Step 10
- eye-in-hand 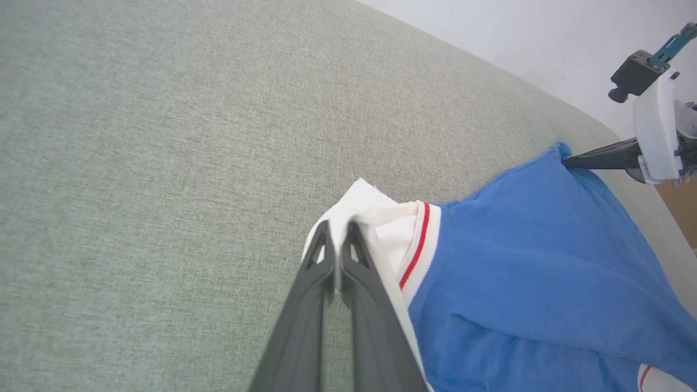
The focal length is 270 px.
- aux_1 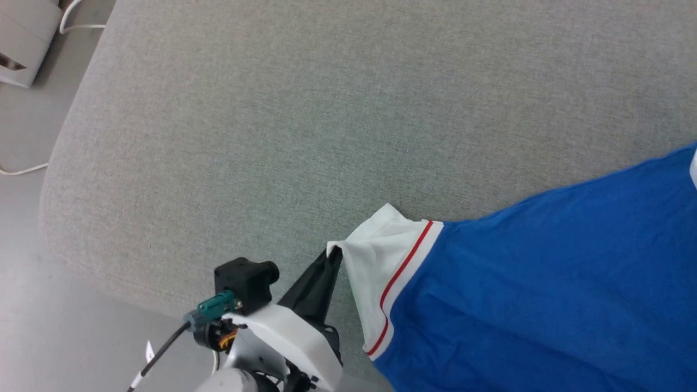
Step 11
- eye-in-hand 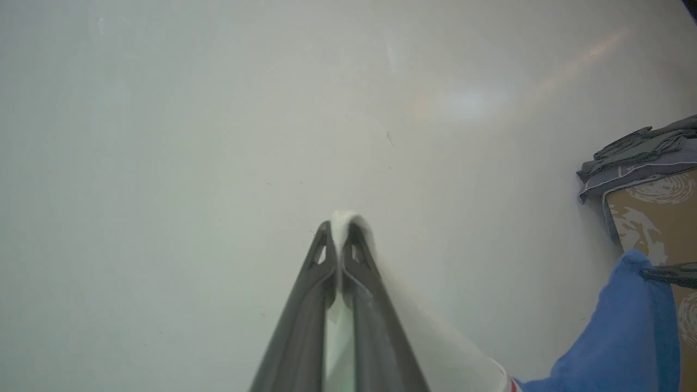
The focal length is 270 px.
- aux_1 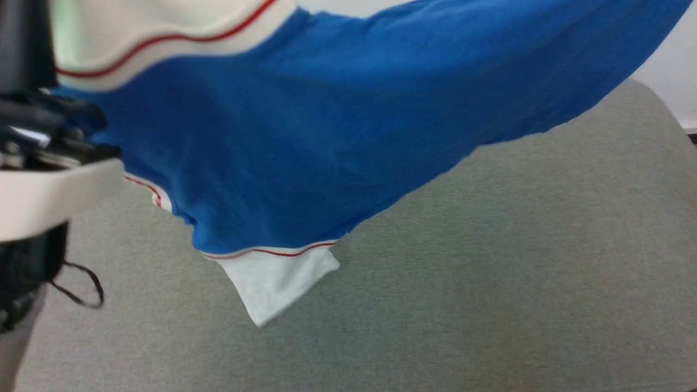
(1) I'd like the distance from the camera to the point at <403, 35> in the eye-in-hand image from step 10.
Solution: Estimated at 32.3 cm.
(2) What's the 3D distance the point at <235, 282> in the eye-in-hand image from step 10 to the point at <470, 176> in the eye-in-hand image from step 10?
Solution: I'd say 20.6 cm.
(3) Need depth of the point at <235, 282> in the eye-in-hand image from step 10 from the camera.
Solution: 14.6 cm, roughly.
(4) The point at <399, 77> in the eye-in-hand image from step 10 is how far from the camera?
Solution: 26.3 cm or so.
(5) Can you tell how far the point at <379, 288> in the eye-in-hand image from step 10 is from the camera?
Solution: About 7.4 cm from the camera.
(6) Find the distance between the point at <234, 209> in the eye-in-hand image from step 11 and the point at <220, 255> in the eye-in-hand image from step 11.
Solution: They're about 9.3 cm apart.
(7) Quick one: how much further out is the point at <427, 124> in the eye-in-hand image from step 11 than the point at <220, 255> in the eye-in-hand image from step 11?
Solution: About 13.6 cm.
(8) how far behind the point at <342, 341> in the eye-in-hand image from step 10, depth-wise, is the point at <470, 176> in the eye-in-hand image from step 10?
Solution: Around 8.2 cm deeper.
